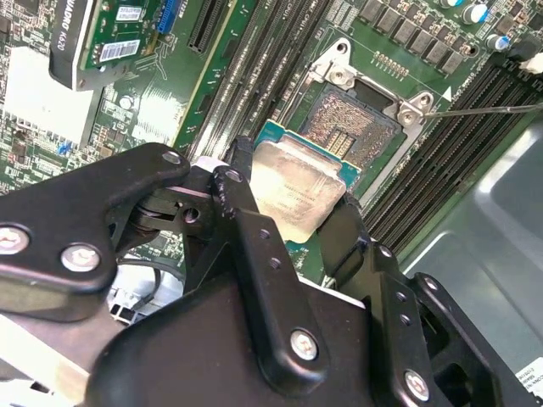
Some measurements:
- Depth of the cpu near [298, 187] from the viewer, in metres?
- Close to 0.141 m.
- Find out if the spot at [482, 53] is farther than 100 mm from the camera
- Yes
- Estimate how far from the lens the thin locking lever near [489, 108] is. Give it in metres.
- 0.159 m.
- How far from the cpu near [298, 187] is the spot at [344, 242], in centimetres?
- It's about 2.9 cm.
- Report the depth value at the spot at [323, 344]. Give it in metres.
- Its depth is about 0.064 m.
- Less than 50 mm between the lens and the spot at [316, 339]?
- No
